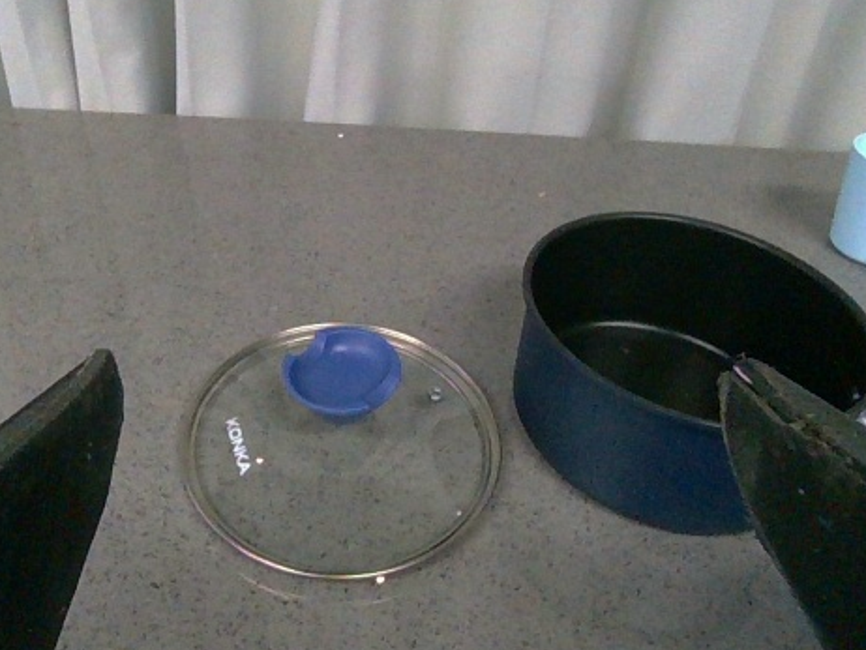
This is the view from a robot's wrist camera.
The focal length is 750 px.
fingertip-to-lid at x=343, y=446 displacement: left: 0.4 in, down: 9.2 in, forward: 8.2 in
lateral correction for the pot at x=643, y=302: right
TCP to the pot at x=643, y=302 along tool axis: 12.1 in
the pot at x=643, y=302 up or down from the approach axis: down
